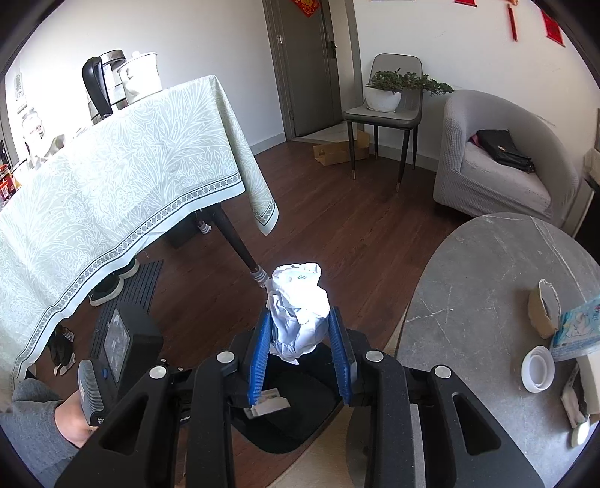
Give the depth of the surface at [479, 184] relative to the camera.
~71.0cm
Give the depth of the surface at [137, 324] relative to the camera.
~14.6cm
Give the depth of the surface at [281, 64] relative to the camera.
~159.2cm
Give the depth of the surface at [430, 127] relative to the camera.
~117.8cm
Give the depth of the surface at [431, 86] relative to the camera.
~86.1cm
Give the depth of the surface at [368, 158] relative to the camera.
~159.0cm
